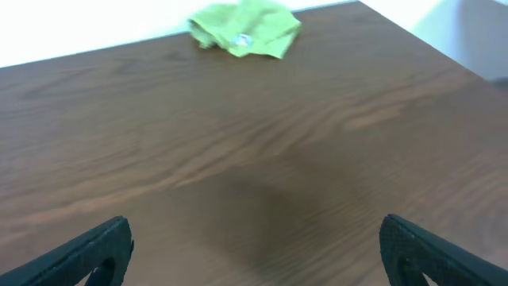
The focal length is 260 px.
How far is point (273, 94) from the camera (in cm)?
38.9
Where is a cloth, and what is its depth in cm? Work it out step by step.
Pixel: (247, 28)
Edges: (189, 25), (298, 30)
Size in pixels = sqrt((298 - 189)^2 + (30 - 25)^2) = 109 px
Actual size: about 20.6 cm
Distance = focal length * actual size / size in pixels = 260 * 20.6 / 109 = 49.1 cm
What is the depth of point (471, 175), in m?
0.29
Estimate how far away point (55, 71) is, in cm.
43.2
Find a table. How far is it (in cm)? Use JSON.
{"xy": [318, 143], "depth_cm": 32.8}
